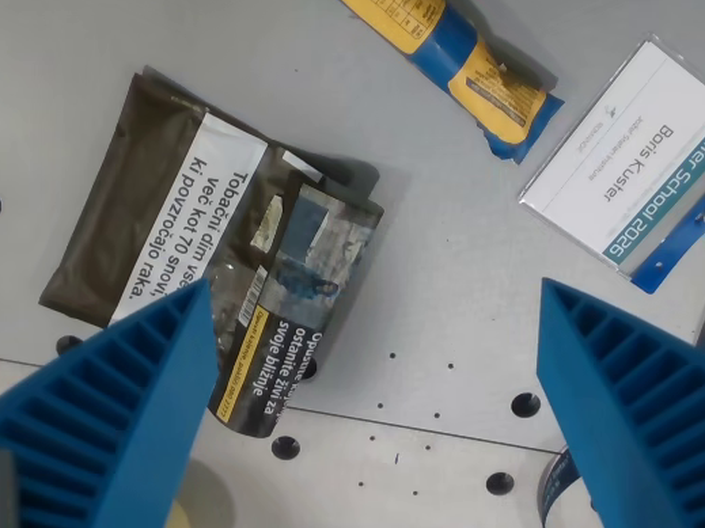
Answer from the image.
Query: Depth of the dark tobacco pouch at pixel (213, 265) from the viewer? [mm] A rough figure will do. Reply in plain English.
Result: The camera is separated from the dark tobacco pouch at pixel (213, 265) by 472 mm.
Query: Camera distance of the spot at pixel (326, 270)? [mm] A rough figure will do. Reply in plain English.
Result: The z-distance from the camera to the spot at pixel (326, 270) is 436 mm.
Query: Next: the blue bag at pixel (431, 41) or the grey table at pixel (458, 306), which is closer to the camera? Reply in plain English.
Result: Of the blue bag at pixel (431, 41) and the grey table at pixel (458, 306), nearest the camera position is the blue bag.
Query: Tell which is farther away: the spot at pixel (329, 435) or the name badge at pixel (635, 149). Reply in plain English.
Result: Of the spot at pixel (329, 435) and the name badge at pixel (635, 149), the one sitting further away is the spot at pixel (329, 435).
